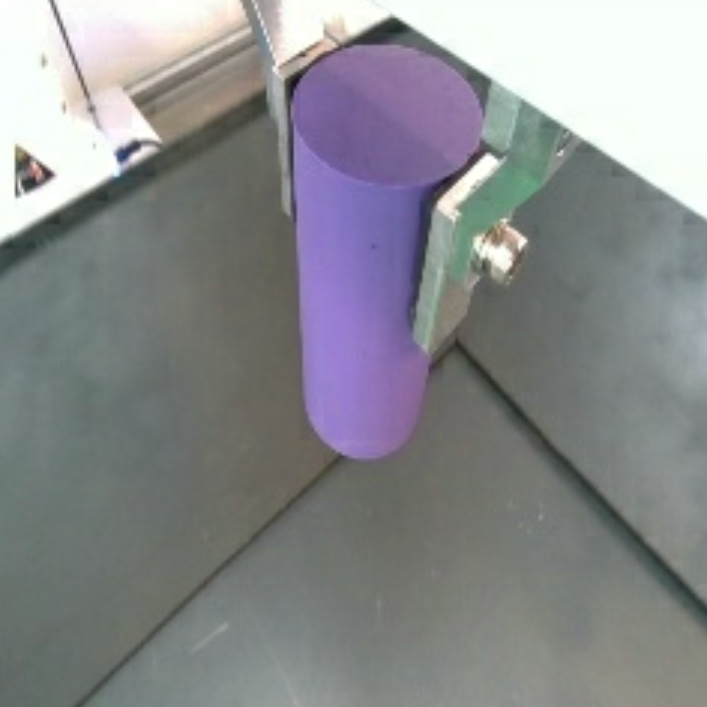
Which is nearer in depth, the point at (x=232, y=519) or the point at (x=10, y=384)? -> Comparing the point at (x=232, y=519) and the point at (x=10, y=384), the smaller distance from the camera belongs to the point at (x=10, y=384).
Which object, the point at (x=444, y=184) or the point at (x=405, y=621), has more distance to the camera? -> Out of the point at (x=444, y=184) and the point at (x=405, y=621), the one further from the camera is the point at (x=405, y=621).
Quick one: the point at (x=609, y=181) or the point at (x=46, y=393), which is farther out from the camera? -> For the point at (x=46, y=393) versus the point at (x=609, y=181), the deeper object is the point at (x=609, y=181).
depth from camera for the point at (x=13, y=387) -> The point at (x=13, y=387) lies at roughly 284 mm from the camera.
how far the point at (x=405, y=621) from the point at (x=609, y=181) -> The distance from the point at (x=405, y=621) to the point at (x=609, y=181) is 300 mm.
